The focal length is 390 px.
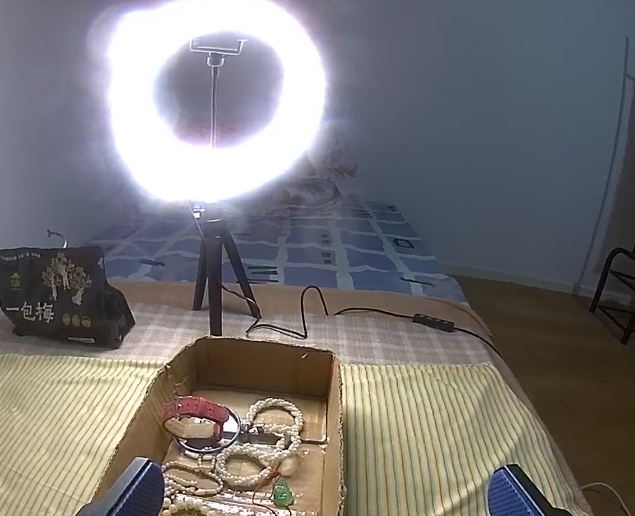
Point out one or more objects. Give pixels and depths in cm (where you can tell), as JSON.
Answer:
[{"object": "tripod", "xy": [215, 102], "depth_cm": 46.4}, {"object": "green pendant", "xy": [282, 494], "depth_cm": 28.7}, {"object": "black snack bag", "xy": [58, 296], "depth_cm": 48.1}, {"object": "red watch strap", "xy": [196, 409], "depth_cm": 31.1}, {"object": "open cardboard box", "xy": [331, 414]}]

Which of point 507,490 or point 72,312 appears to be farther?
point 72,312

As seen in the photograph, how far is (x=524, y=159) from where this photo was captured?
67.36 inches

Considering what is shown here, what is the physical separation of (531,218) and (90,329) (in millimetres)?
1964

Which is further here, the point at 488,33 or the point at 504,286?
the point at 504,286

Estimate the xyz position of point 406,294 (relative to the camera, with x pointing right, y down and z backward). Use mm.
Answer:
(172, 69, -744)

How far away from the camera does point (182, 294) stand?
2.194 ft

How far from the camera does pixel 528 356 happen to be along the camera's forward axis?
1221 mm

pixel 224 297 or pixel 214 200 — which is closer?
pixel 214 200

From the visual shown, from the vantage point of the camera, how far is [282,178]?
49.79 inches

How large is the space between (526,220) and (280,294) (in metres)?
1.617

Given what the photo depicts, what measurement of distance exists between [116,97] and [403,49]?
1.501m

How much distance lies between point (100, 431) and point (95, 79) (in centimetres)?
105.4

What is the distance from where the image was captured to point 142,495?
0.077 metres

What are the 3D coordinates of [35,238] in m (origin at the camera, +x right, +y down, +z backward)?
(-0.685, -0.088, -0.786)

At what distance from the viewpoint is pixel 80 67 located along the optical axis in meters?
0.867

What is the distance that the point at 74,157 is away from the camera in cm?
93.1

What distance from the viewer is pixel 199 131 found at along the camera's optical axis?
0.483m
